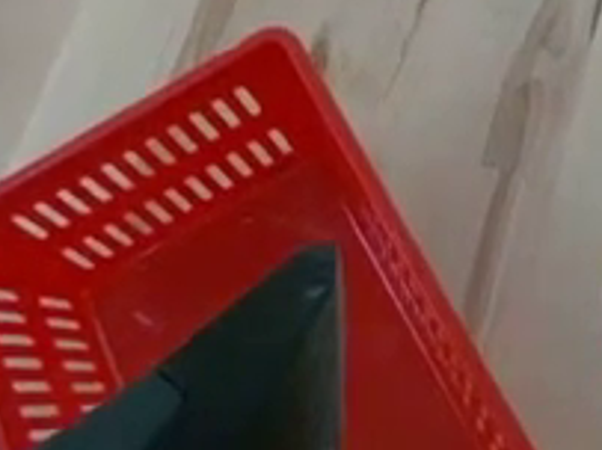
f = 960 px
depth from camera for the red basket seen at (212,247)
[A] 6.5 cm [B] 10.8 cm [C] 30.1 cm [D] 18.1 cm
[C]
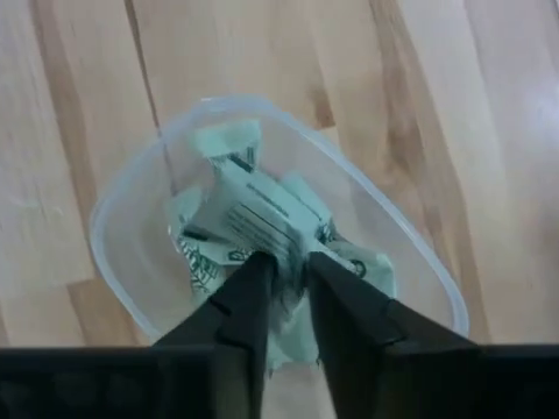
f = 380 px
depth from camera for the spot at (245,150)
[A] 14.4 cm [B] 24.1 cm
[A]
